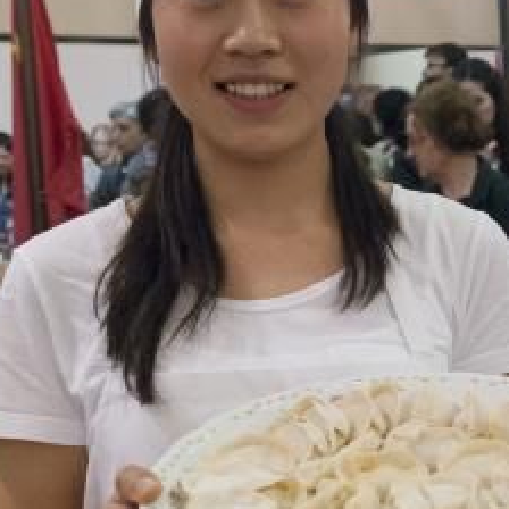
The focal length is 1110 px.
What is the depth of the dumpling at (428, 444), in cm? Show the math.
Edge pixels: (387, 447), (460, 447)
Actual span ≈ 5.5 cm
Span in pixels = 460 - 387 = 73 px
Distance = focal length · actual span / span in pixels = 1110 · 5.5 / 73 = 83.6 cm
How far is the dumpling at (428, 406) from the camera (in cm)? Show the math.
Edge pixels: (399, 404), (459, 404)
Actual span ≈ 4.6 cm
Span in pixels = 459 - 399 = 60 px
Distance = focal length · actual span / span in pixels = 1110 · 4.6 / 60 = 85.1 cm
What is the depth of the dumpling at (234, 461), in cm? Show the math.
Edge pixels: (194, 461), (298, 457)
Actual span ≈ 7.3 cm
Span in pixels = √((298 - 194)² + (461 - 457)²) = 104 px
Distance = focal length · actual span / span in pixels = 1110 · 7.3 / 104 = 77.9 cm
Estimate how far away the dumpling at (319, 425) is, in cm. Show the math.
Edge pixels: (323, 395), (322, 456)
Actual span ≈ 4.5 cm
Span in pixels = √((323 - 322)² + (456 - 395)²) = 61 px
Distance = focal length · actual span / span in pixels = 1110 · 4.5 / 61 = 81.9 cm
